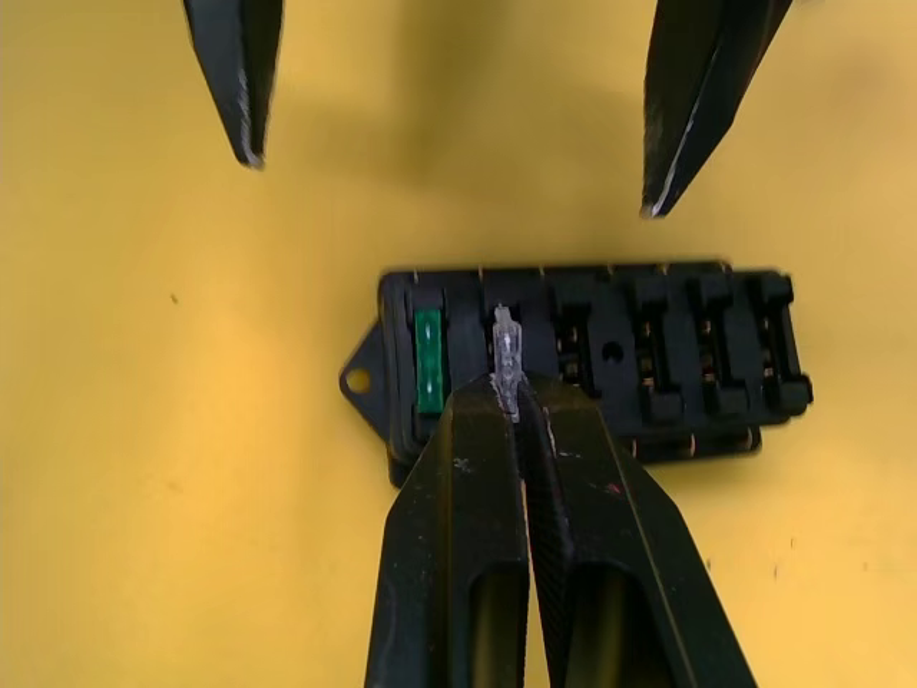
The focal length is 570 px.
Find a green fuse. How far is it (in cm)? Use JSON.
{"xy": [427, 321], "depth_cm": 10.9}
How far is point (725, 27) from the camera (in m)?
0.089
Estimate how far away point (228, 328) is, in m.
0.126
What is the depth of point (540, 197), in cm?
14.6
